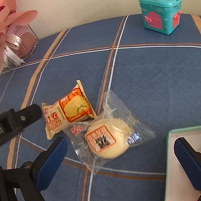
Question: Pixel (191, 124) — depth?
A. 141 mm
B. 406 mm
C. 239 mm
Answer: A

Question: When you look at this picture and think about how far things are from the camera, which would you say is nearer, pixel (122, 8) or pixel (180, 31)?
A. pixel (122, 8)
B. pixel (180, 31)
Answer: B

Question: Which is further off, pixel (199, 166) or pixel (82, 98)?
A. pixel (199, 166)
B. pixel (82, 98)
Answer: B

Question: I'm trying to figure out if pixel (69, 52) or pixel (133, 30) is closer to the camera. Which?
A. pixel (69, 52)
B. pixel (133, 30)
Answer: B

